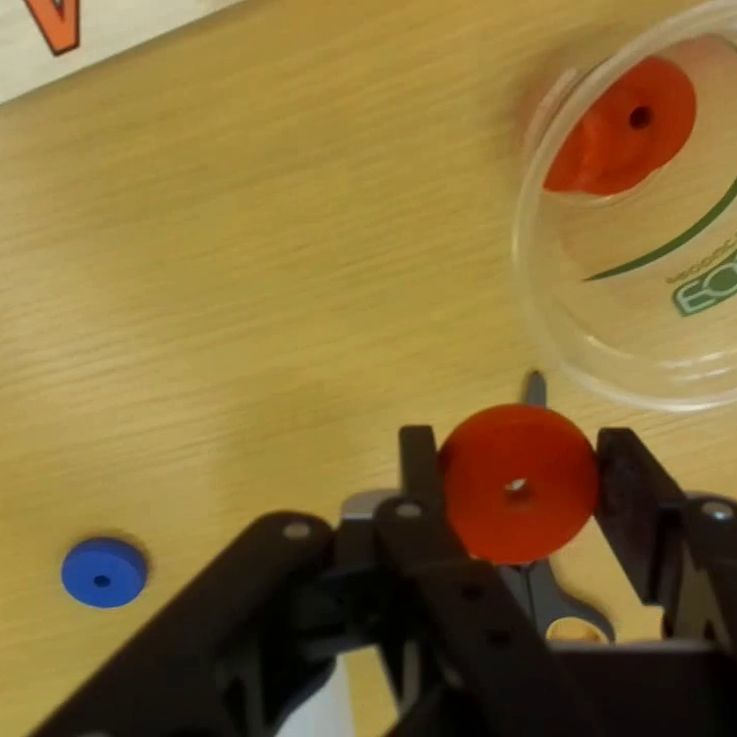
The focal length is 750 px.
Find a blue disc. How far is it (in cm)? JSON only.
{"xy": [102, 572], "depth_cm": 34.9}
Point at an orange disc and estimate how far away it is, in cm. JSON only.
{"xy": [513, 439], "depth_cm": 16.1}
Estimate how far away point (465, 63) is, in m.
0.250
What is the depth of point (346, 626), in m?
0.119
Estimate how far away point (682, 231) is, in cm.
28.4
